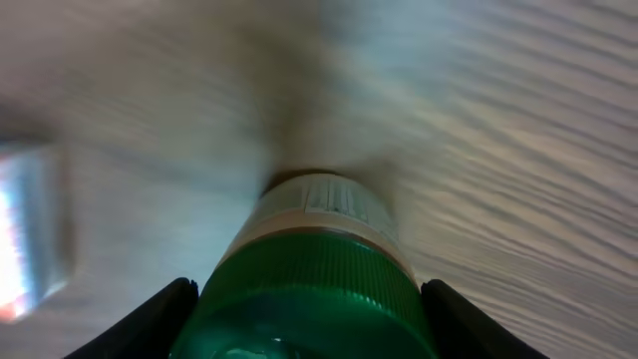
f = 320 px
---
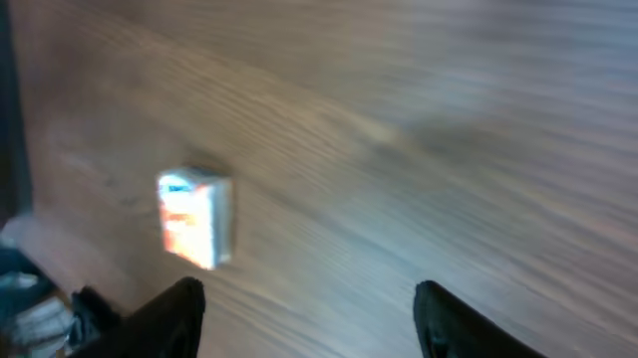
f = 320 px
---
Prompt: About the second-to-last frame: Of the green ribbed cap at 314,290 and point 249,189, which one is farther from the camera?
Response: point 249,189

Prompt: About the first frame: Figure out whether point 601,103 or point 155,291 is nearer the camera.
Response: point 601,103

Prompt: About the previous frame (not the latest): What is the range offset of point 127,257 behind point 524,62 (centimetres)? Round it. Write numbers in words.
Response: three centimetres

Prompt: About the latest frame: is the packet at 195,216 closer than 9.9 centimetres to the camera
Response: nope

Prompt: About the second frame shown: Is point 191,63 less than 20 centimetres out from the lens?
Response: nope

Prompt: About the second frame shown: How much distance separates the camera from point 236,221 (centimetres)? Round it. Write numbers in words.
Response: twenty-six centimetres

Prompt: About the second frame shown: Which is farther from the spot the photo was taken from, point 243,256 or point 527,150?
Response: point 243,256

